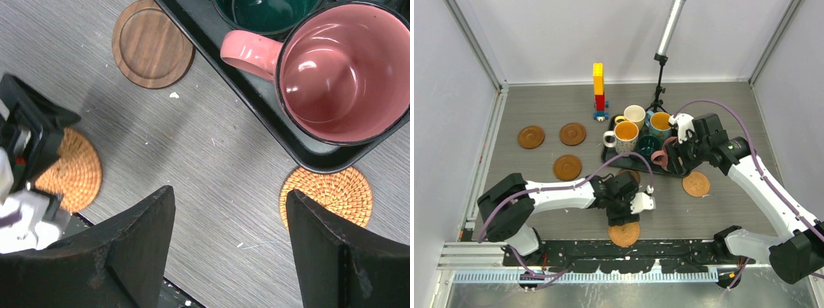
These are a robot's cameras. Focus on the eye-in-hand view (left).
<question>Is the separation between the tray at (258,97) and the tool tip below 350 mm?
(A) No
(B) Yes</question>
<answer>B</answer>
